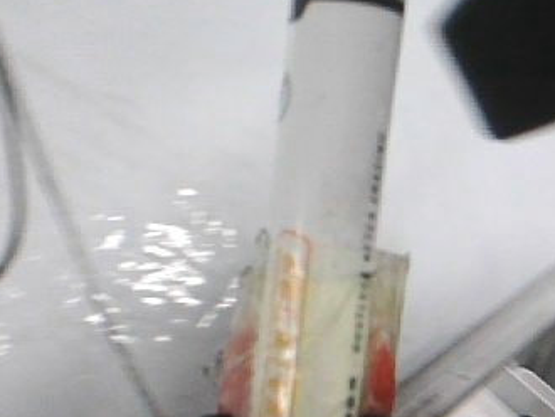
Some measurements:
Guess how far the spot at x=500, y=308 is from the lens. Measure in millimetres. Approximately 330 millimeters.
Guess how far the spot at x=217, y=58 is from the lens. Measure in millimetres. Approximately 250 millimeters.
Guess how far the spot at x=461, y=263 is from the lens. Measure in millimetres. Approximately 316 millimeters.
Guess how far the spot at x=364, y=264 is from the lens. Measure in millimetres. Approximately 103 millimeters.
